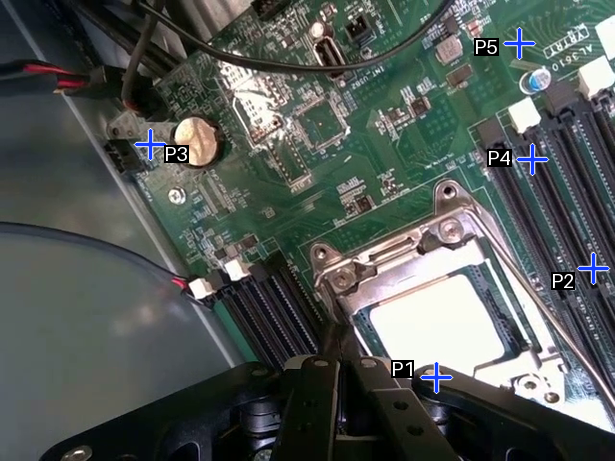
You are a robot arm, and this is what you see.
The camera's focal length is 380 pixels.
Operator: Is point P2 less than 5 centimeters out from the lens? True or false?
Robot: False.
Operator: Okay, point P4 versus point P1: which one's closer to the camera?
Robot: Between point P1 and point P4, the nearer to the camera turns out to be point P1.
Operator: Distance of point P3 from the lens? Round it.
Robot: Point P3 lies at roughly 17 centimeters from the camera.
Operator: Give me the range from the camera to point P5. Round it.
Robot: The scene depth at point P5 is 12 centimeters.
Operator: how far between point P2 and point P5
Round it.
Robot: The actual distance between point P2 and point P5 is close to 8 centimeters.
